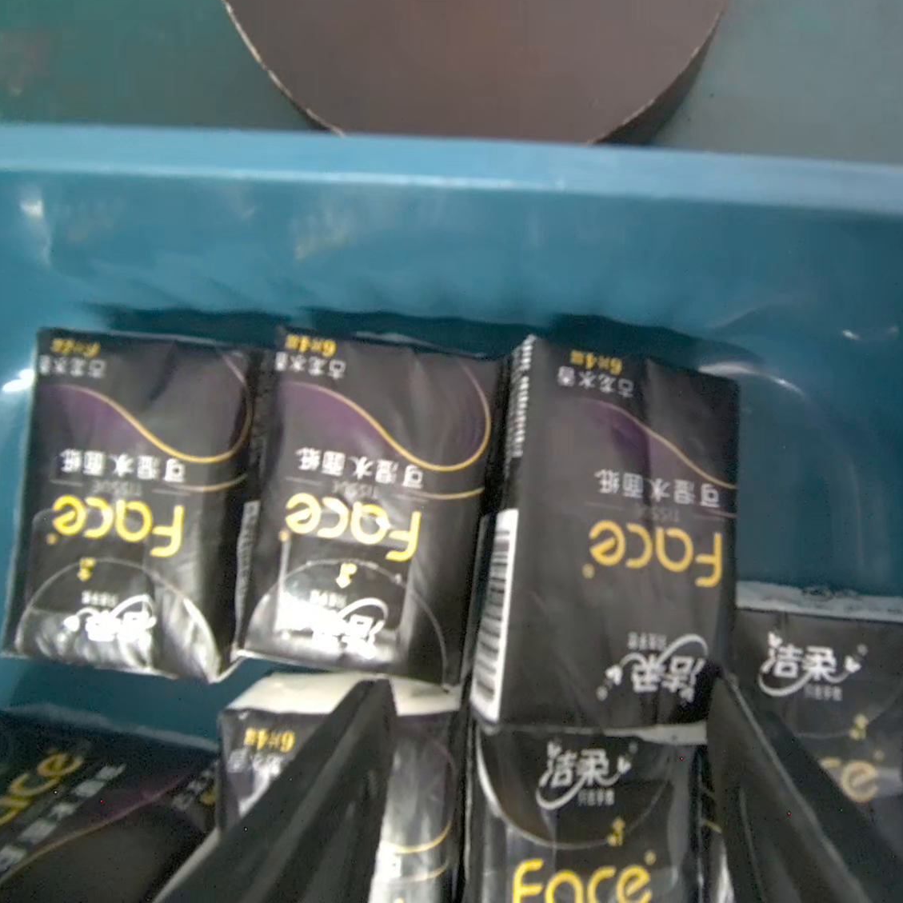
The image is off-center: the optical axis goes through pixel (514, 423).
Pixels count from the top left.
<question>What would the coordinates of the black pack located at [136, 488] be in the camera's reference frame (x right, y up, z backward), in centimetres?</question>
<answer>(-7.4, -1.2, -10.2)</answer>
